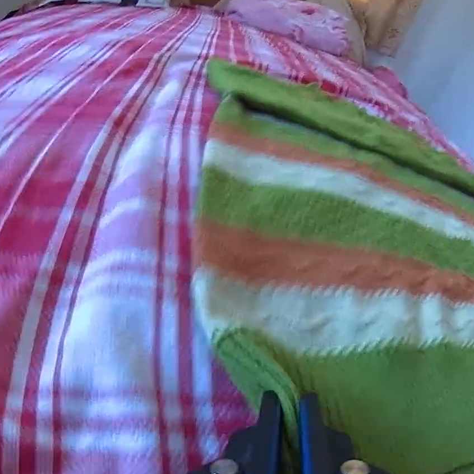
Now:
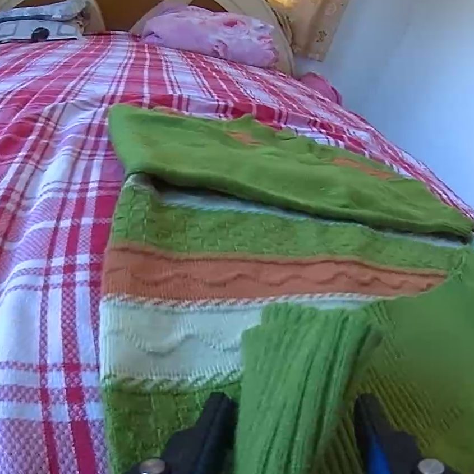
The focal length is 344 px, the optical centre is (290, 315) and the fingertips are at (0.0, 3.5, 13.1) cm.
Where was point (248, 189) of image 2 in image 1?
[307, 119]
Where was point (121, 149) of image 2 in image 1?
[218, 83]
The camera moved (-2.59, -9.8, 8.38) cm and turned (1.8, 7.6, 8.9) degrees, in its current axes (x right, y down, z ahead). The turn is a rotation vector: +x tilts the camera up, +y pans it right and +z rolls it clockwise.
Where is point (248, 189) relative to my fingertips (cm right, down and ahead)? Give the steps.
In image 1: (307, 119)
Lens distortion: too large to triangulate
Depth by eye ≈ 22.6 cm
Right of the camera ≈ -2.9 cm
Down from the camera ≈ -8.7 cm
From the fingertips = (right, down, depth) - fingertips = (-2.9, -8.7, 22.6) - (0.0, 3.5, 13.1) = (-2.9, -12.2, 9.5) cm
Between the fingers? no
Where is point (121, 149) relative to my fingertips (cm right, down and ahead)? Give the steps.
In image 1: (218, 83)
Lens distortion: too large to triangulate
Depth by eye ≈ 20.9 cm
Right of the camera ≈ -12.4 cm
Down from the camera ≈ -12.1 cm
From the fingertips = (right, down, depth) - fingertips = (-12.4, -12.1, 20.9) - (0.0, 3.5, 13.1) = (-12.4, -15.6, 7.8) cm
Between the fingers? no
